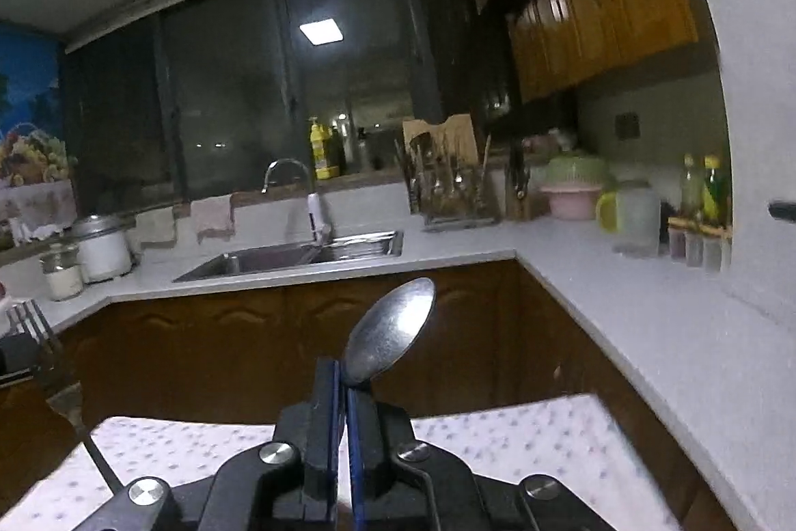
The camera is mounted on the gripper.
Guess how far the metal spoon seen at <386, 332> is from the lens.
0.11 metres
